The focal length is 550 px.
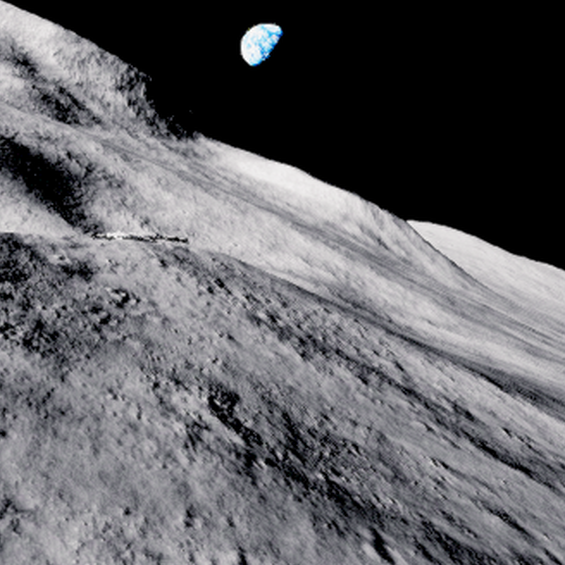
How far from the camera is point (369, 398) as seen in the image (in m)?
29.2

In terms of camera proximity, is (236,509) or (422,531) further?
(422,531)

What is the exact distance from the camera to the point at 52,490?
42.8 feet

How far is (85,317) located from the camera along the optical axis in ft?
82.9

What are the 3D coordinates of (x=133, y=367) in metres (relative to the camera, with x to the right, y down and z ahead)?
(-5.20, 2.97, 22.06)

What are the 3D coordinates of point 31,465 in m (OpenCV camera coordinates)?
(-5.23, 3.84, 13.69)

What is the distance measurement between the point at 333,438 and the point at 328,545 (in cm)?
774

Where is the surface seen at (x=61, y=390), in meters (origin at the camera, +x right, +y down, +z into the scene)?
(-6.30, 3.03, 18.20)

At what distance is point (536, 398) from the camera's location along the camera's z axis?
4777 cm

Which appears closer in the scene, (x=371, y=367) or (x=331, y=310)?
(x=371, y=367)

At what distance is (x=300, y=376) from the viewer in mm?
28549

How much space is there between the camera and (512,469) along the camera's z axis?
26244mm

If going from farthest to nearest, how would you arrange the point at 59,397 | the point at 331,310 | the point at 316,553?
the point at 331,310 > the point at 59,397 > the point at 316,553

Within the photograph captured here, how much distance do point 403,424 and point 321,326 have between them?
15204 mm

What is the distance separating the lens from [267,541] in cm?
1362

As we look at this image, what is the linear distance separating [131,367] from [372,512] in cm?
1022

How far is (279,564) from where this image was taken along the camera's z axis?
12948mm

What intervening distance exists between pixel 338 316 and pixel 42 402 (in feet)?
110

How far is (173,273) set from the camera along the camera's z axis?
39.9 metres

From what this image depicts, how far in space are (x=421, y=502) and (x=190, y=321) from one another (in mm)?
15851

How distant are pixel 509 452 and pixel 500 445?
2.45 ft

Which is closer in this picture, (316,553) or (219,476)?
(316,553)

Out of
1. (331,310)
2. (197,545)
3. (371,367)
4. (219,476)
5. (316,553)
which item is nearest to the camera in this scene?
(197,545)
